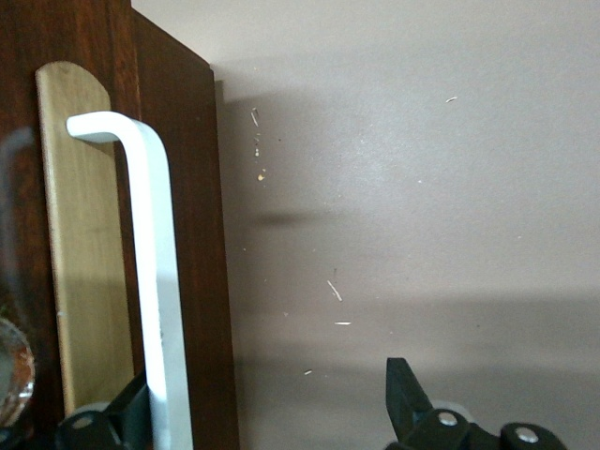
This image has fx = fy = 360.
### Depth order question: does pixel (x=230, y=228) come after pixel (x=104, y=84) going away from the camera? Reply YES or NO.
YES

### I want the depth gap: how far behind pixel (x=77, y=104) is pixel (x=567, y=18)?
60 millimeters

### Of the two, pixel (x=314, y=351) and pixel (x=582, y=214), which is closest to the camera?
Pixel (x=582, y=214)

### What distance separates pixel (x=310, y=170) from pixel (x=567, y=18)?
175 millimeters

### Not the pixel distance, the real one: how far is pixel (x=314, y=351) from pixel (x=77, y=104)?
211 millimeters

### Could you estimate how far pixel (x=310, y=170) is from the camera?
262 millimeters

